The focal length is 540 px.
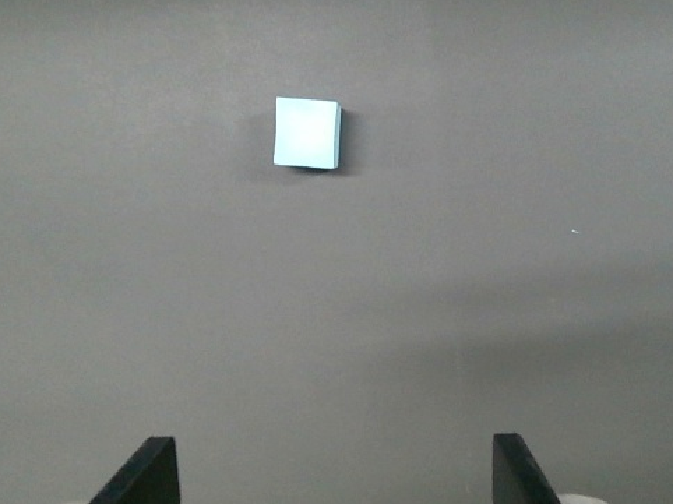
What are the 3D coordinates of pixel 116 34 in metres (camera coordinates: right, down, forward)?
(-0.223, -0.222, 0.570)

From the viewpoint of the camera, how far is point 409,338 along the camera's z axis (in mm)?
599

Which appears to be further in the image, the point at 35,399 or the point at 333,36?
the point at 35,399

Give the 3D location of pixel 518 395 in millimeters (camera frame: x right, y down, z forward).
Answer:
(208, 164, 601)

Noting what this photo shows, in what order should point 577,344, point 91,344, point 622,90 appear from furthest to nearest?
point 91,344, point 577,344, point 622,90

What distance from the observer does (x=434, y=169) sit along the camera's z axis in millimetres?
568

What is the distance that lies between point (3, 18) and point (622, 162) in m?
0.655

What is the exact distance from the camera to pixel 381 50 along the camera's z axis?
553 mm

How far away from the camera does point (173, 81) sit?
0.573 metres

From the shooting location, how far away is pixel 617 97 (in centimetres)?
54.2

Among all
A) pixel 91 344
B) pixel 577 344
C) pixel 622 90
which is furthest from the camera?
pixel 91 344

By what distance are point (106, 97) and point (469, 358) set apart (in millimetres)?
480

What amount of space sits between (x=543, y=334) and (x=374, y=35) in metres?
0.367

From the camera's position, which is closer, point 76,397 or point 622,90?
point 622,90

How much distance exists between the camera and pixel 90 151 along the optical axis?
0.592 meters

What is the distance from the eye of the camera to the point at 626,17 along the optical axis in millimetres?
529

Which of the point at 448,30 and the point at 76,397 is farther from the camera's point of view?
the point at 76,397

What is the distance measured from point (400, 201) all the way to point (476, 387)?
0.229 meters

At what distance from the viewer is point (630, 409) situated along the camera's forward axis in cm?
59.4

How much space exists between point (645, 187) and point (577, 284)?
12.4 centimetres

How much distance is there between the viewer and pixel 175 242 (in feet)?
1.972

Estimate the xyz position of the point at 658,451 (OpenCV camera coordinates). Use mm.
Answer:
(377, 234, 600)

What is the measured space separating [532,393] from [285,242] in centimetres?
32.7
